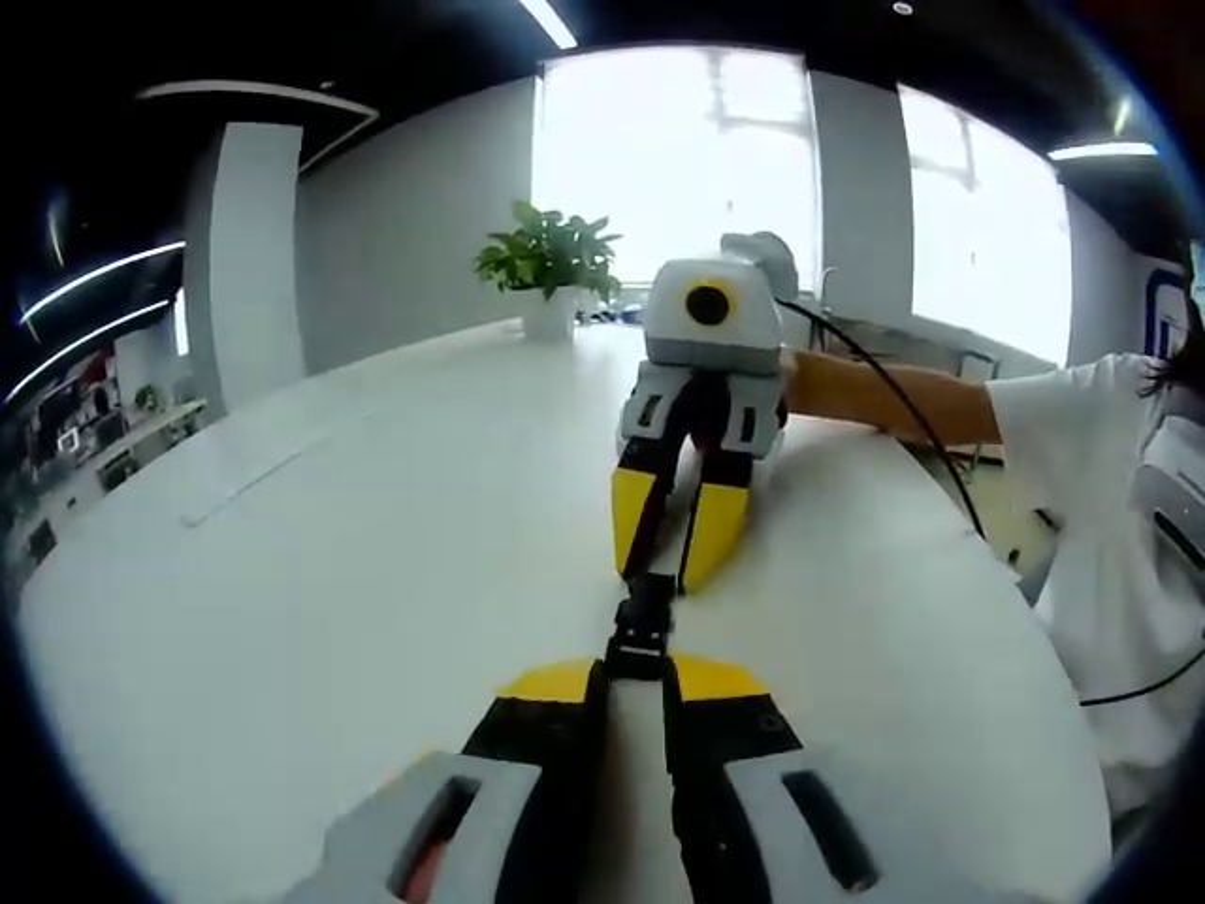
Input: Does the black buckle at pixel x=637, y=645 surpass 0.3 inches in width?
Output: yes
Input: Not the pixel distance, the real one: how far is the black buckle at pixel x=637, y=645 from the potted plant at pixel x=554, y=258, in inches? Round it.
Output: Best guess: 37 inches.
Input: How far into the scene is the black buckle at pixel x=637, y=645, counting from the camera, in inches? Round it.
Output: I'd say 5 inches.
